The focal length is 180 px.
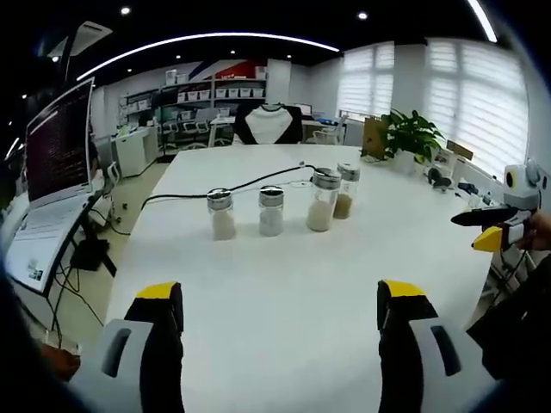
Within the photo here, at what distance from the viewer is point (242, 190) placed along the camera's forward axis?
508 mm

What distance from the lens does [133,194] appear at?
190.3 centimetres

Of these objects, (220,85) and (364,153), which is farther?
(220,85)

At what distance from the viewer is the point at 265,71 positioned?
389.9 centimetres

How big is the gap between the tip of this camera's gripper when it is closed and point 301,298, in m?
0.14

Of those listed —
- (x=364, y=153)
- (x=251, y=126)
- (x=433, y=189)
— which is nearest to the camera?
(x=433, y=189)

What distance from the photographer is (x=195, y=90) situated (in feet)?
11.99

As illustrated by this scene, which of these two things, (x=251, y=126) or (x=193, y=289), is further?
(x=251, y=126)

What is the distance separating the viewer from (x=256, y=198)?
1.562ft

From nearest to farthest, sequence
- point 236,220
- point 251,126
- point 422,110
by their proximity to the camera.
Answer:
point 236,220 → point 251,126 → point 422,110

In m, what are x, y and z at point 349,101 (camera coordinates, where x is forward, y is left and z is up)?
(3.272, -1.488, 2.258)

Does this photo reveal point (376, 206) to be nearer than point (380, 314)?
No

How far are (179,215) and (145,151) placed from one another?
3490mm

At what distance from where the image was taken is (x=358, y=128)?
2.32 m

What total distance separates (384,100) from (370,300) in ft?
11.09

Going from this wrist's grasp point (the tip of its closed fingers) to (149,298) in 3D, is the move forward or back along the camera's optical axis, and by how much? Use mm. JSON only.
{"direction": "back", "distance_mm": 59}

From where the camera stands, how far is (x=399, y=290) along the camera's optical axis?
77 millimetres

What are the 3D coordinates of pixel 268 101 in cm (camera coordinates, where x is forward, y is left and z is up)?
(433.1, 35.9, 278.3)

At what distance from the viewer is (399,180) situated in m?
0.72

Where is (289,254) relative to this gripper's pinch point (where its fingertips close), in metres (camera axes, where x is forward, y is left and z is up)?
(0.186, -0.017, -0.036)

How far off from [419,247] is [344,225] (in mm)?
200

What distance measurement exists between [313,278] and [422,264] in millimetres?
244

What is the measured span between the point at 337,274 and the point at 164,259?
30.1 cm

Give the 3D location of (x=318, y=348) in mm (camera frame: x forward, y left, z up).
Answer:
(166, -46, -174)

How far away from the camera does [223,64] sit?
11.760ft

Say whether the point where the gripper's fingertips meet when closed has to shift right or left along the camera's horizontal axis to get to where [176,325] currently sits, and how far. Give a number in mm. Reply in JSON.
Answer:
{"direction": "left", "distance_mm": 50}

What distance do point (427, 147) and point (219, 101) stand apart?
4.71 metres
